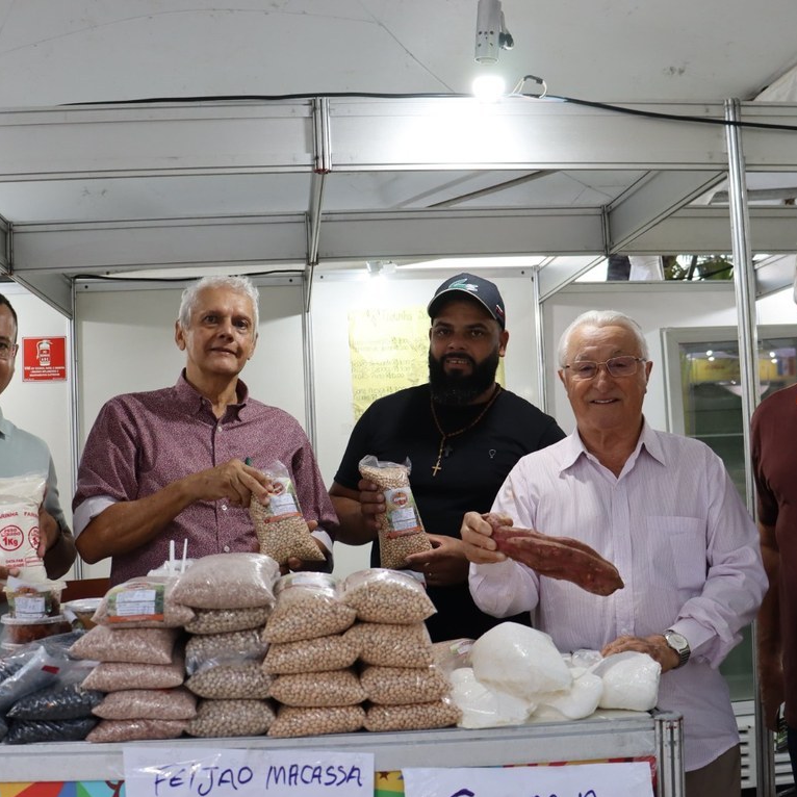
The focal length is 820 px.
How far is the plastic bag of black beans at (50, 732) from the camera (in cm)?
128.2
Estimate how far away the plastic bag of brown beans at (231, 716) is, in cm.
127.6
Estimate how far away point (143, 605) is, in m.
1.286
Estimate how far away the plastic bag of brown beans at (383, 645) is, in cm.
129.1
